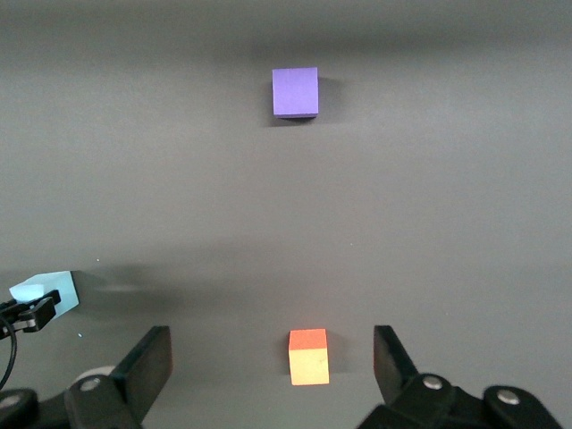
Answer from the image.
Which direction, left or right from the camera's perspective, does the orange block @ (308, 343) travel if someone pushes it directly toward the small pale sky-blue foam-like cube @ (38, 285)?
Left.

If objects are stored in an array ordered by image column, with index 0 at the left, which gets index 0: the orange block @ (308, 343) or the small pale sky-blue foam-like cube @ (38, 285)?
The small pale sky-blue foam-like cube.

